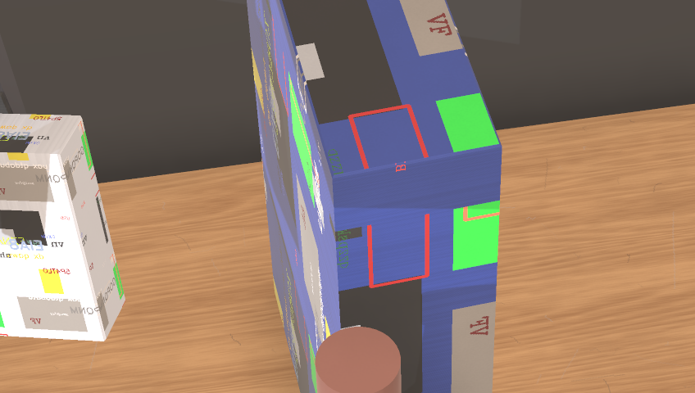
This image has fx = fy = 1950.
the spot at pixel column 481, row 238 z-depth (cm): 69.6
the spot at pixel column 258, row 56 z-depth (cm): 83.9
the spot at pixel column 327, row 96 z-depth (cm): 68.0
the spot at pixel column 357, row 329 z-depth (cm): 68.9
